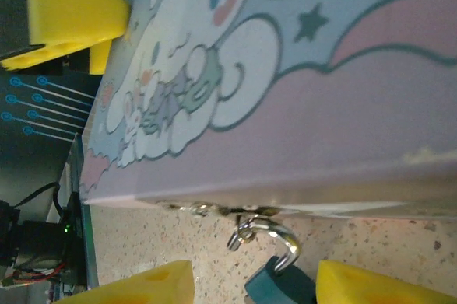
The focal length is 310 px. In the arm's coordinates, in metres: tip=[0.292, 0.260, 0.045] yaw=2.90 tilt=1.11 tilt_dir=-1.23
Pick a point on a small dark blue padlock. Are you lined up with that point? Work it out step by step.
Small dark blue padlock: at (284, 291)
Spot straight below the gripper: (289, 276)
Offset right in the image ≈ -0.005 m
Offset up in the image ≈ -0.005 m
Image right, in the arm's axes = (cos(yaw), sin(yaw)) = (cos(2.90), sin(2.90)) = (-0.971, 0.239)
Image up, in the arm's axes = (-sin(yaw), cos(yaw)) = (-0.239, -0.971)
Move = offset right * image right + offset up * image up = -0.005 * (-0.971, 0.239) + (-0.005) * (-0.239, -0.971) = (0.006, 0.004) m
Target = tip + move = (0.292, 0.260) + (0.006, 0.004) = (0.298, 0.264) m
Distance to move = sqrt(0.006^2 + 0.004^2) = 0.007 m
Lined up (within 0.02 m)? 0.007 < 0.02, so yes
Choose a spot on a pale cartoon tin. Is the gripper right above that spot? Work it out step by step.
Pale cartoon tin: at (311, 89)
Spot straight below the gripper: (289, 276)
Offset right in the image ≈ 0.055 m
Offset up in the image ≈ 0.020 m
Image right, in the arm's axes = (cos(yaw), sin(yaw)) = (cos(2.90), sin(2.90)) = (-0.971, 0.239)
Image up, in the arm's axes = (-sin(yaw), cos(yaw)) = (-0.239, -0.971)
Move = offset right * image right + offset up * image up = 0.055 * (-0.971, 0.239) + 0.020 * (-0.239, -0.971) = (-0.058, -0.006) m
Target = tip + move = (0.292, 0.260) + (-0.058, -0.006) = (0.234, 0.254) m
Distance to move = sqrt((-0.058)^2 + (-0.006)^2) = 0.058 m
Lined up (within 0.02 m)? 0.058 >= 0.02, so no
